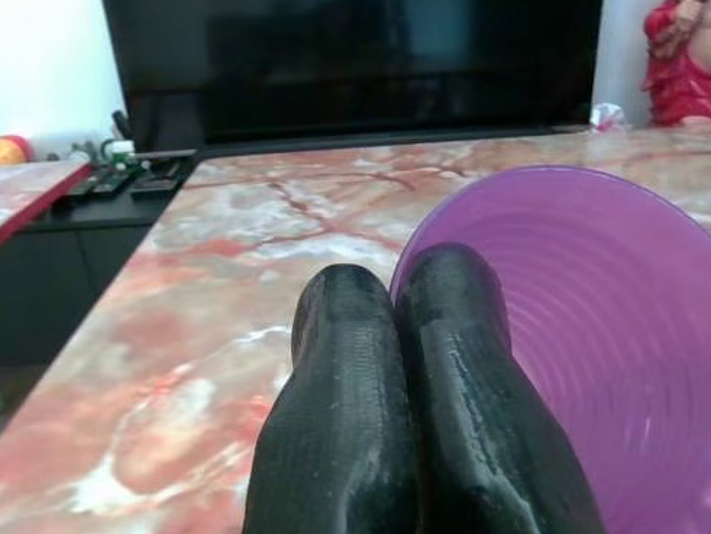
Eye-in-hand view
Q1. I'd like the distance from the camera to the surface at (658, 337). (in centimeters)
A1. That's 13.4 cm.

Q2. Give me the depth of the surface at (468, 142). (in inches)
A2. About 34.2 in.

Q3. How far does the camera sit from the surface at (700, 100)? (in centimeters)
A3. Estimated at 115.7 cm.

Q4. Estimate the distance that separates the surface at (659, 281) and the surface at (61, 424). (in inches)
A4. Somewhere around 13.5 in.

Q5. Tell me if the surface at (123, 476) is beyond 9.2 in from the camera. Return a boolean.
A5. True

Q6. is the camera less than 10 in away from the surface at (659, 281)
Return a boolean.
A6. True

